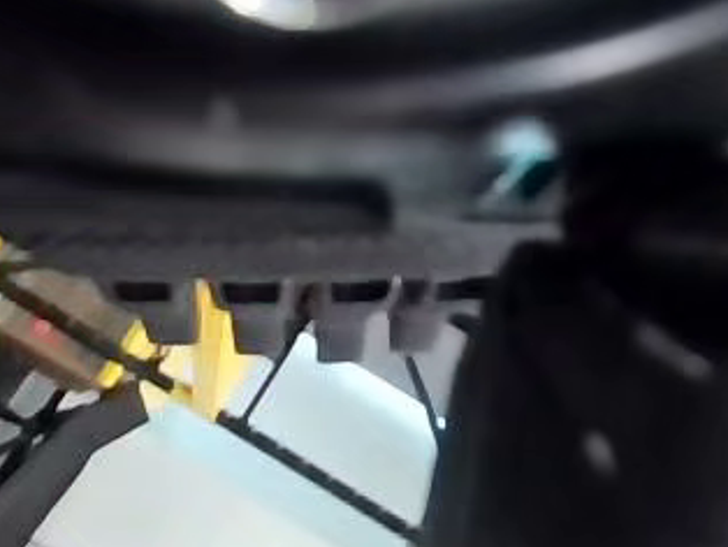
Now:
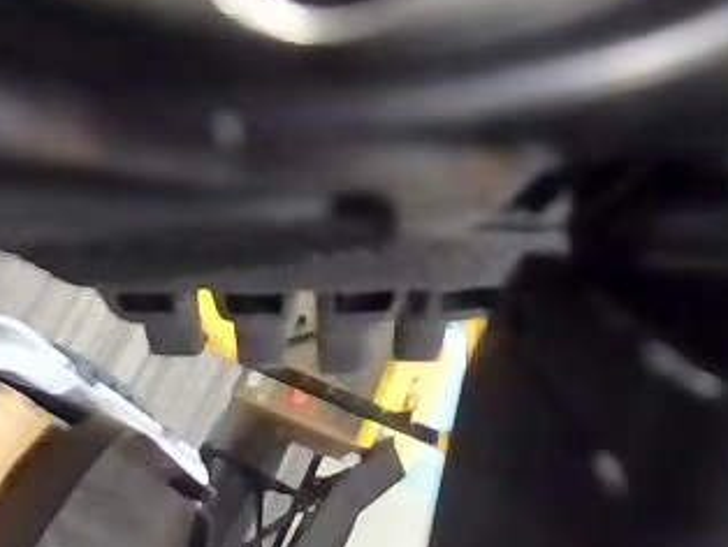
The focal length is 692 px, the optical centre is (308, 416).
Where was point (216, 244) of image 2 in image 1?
on the gripper
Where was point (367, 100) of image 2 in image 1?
moved
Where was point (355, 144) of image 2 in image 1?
on the gripper
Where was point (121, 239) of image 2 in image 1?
on the gripper
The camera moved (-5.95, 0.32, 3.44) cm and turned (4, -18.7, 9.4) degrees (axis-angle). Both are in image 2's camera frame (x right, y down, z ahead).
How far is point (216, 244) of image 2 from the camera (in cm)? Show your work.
Same point in image 1: it moves with the camera, so can't triangulate
Depth ≈ 6.5 cm
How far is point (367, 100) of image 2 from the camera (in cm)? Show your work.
Same point in image 1: it moved, so can't triangulate
Depth ≈ 4.4 cm
